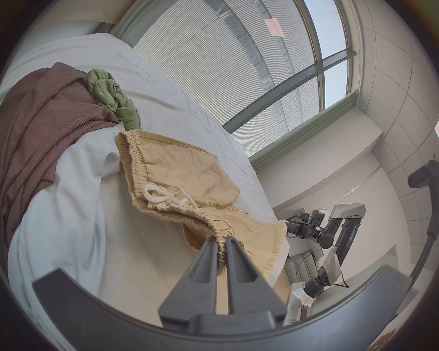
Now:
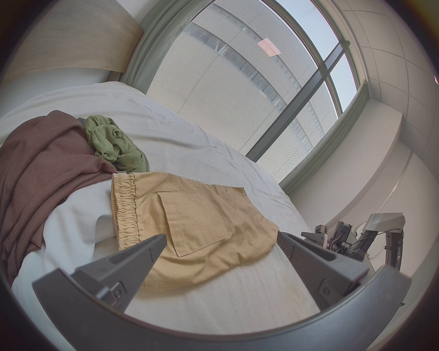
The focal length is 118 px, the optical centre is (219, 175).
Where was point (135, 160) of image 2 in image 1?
[132, 113]
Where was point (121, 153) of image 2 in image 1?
[119, 105]
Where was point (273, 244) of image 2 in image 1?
[234, 200]
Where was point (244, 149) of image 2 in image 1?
[222, 119]
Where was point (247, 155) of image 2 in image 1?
[223, 126]
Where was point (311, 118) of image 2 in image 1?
[295, 106]
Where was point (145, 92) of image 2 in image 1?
[132, 46]
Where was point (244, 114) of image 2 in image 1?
[229, 85]
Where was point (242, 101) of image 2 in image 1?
[230, 72]
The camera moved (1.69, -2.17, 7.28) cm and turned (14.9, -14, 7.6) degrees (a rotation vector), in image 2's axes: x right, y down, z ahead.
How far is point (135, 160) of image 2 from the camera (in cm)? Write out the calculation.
Same point in image 1: (132, 113)
Lens distortion: too large to triangulate
Depth ≈ 19.7 cm
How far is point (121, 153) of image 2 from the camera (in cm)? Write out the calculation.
Same point in image 1: (119, 105)
Lens distortion: too large to triangulate
Depth ≈ 18.9 cm
